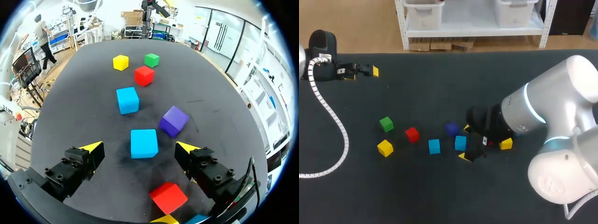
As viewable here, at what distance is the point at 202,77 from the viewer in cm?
27.0

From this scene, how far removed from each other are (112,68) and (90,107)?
13.3 cm

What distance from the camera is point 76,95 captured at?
17.5 cm

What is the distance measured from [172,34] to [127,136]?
500.1cm

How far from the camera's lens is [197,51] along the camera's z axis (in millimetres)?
3332

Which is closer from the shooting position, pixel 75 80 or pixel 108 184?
pixel 108 184

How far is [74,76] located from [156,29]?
13.912 ft

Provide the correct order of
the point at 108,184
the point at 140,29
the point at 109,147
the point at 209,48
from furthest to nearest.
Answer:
the point at 209,48
the point at 140,29
the point at 109,147
the point at 108,184

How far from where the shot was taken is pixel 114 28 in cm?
265.6

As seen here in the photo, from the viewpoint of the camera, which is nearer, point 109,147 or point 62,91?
point 109,147

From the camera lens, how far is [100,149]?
0.319 ft

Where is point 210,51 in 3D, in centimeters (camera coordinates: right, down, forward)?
(280.1, -240.9, 286.6)

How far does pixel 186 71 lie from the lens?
27.6 cm

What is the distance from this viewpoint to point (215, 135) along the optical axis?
14.8 centimetres

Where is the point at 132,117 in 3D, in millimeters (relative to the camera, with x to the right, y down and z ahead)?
(-17, 14, 158)

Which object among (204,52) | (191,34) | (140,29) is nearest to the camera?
(140,29)

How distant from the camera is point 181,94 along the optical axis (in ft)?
0.671

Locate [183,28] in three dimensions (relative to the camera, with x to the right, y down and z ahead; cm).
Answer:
(188.5, -376.7, 319.1)

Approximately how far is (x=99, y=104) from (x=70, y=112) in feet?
0.202

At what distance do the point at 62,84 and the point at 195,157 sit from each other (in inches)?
12.11

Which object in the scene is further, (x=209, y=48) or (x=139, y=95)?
(x=209, y=48)

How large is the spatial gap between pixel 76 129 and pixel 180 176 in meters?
0.174

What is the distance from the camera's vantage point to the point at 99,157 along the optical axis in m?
0.093
